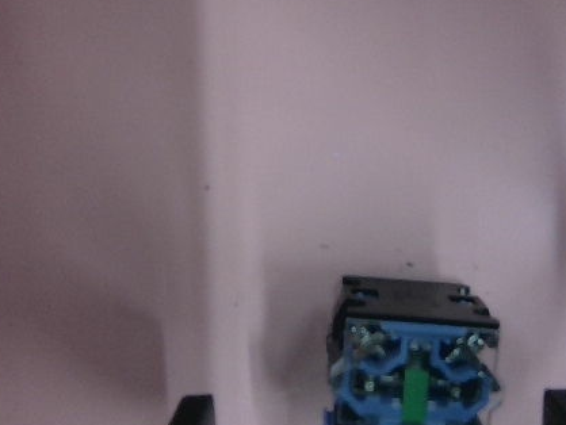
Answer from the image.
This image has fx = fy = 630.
The camera's distance to the surface at <245, 241> comes out to 6.2 inches.
From the lens, the surface at <447, 169> is about 6.0 inches away.
The distance of the surface at <507, 316> from the surface at <140, 202> is about 3.8 inches.
Looking through the camera, the surface at <443, 164> is about 6.0 inches away.
Measured point to point, the surface at <438, 64> and the surface at <382, 291> are 2.2 inches apart.
Seen from the camera, the surface at <438, 64> lies at a depth of 5.8 inches.
